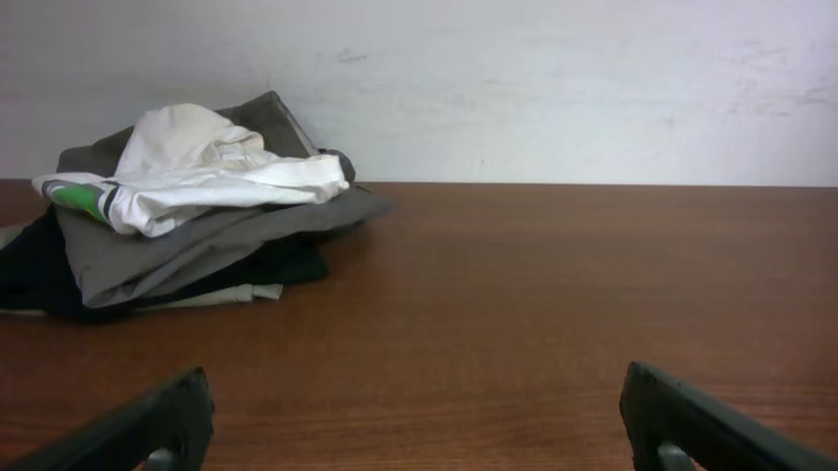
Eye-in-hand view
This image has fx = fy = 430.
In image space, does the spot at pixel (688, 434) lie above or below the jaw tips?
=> below
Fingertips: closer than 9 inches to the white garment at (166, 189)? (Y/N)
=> N
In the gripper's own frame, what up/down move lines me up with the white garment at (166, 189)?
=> down 1.4 inches
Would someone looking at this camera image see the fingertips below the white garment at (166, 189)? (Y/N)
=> Y
